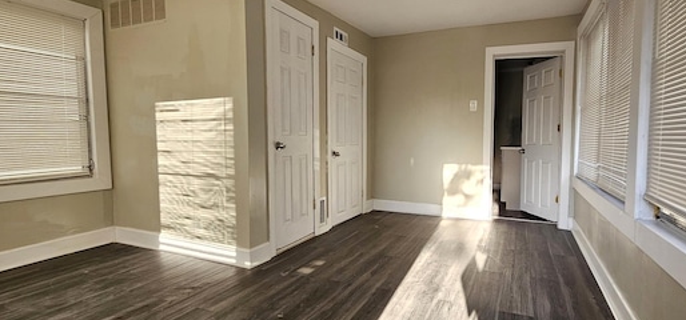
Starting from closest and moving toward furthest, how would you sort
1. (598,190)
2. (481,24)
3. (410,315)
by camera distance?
1. (410,315)
2. (598,190)
3. (481,24)

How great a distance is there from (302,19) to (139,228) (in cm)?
252

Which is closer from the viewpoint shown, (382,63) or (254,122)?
(254,122)

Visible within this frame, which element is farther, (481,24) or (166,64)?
(481,24)

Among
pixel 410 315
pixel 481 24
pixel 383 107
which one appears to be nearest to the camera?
pixel 410 315

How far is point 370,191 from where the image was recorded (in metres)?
4.99

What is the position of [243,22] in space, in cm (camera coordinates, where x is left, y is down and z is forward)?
(75, -105, 285)

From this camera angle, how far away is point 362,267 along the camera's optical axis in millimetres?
2864

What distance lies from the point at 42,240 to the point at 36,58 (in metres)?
1.54

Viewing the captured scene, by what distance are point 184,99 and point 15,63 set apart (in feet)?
4.29

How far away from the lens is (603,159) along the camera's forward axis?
2.52m

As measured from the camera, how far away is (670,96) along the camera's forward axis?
1452mm

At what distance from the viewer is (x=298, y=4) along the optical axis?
344 centimetres

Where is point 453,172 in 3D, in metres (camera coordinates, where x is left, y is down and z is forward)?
(-1.42, 0.16, 4.48)

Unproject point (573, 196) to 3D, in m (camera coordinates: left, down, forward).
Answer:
(-2.48, 0.40, 3.67)

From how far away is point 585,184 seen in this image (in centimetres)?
299

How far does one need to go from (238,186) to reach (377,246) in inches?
54.5

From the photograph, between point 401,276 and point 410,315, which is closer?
point 410,315

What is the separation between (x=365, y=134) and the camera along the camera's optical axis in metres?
4.72

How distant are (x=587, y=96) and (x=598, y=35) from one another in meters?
0.57

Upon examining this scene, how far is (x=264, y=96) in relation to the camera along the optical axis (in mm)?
3026

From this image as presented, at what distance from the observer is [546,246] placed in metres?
3.26

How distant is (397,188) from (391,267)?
211 cm
